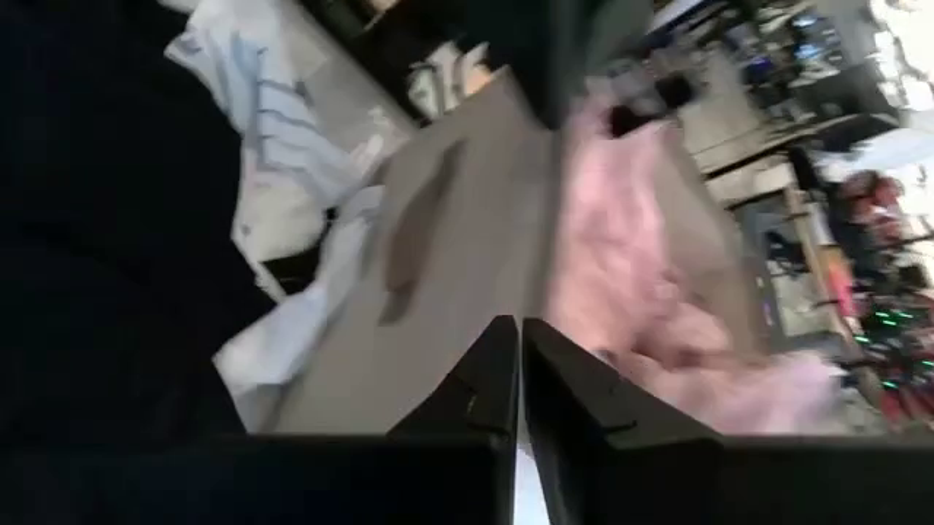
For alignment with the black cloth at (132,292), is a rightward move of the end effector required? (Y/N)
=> N
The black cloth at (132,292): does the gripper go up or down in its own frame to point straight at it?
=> Down
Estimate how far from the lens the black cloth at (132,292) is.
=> About 9.5 inches
